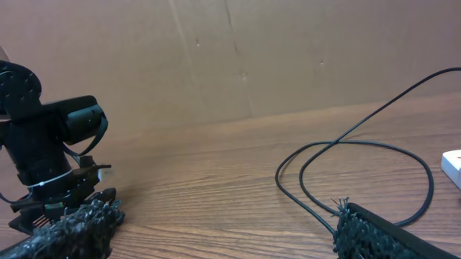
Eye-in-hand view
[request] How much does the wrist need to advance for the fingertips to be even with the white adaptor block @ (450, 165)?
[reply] approximately 17.6 centimetres
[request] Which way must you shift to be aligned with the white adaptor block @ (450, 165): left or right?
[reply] right
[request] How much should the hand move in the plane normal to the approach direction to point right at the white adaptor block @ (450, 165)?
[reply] 27.8 centimetres to the right, 9.2 centimetres down
